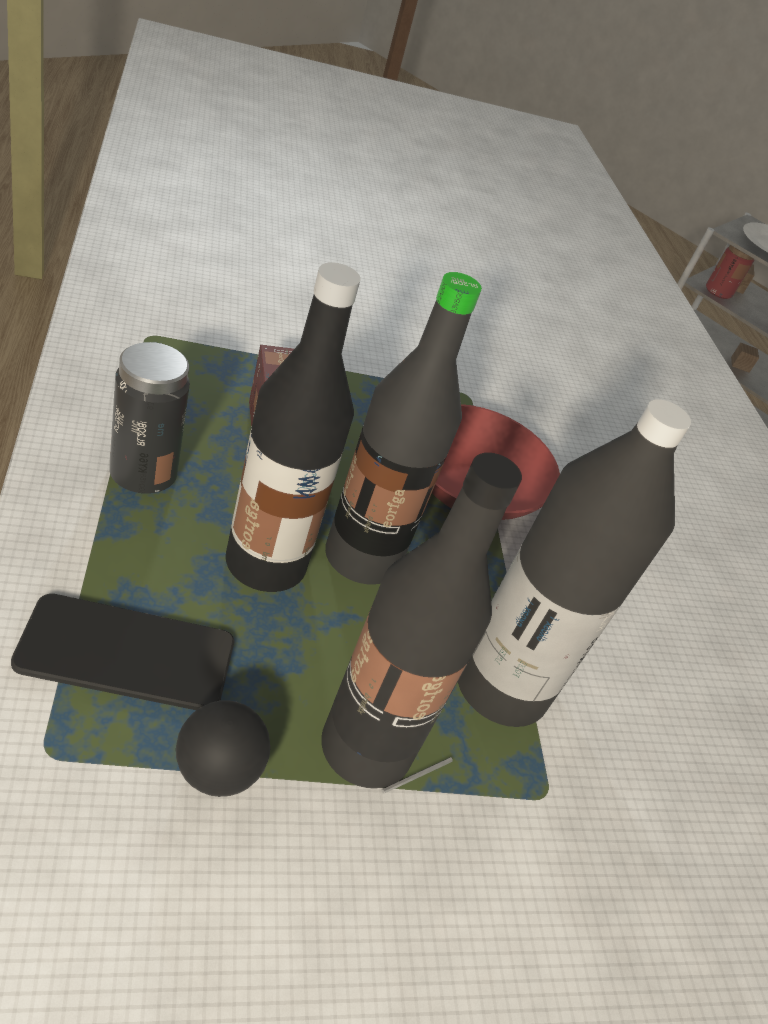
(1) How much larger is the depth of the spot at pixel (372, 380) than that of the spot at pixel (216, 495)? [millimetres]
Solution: 204
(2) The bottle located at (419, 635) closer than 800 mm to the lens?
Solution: yep
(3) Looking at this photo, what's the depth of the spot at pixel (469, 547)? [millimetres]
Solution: 524
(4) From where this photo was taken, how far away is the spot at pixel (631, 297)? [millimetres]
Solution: 1406
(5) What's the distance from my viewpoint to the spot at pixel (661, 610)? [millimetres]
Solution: 906
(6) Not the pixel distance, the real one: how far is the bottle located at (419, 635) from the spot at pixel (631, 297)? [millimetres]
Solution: 1023
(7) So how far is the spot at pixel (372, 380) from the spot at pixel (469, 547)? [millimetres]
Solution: 568
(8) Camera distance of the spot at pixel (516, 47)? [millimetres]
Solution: 4161
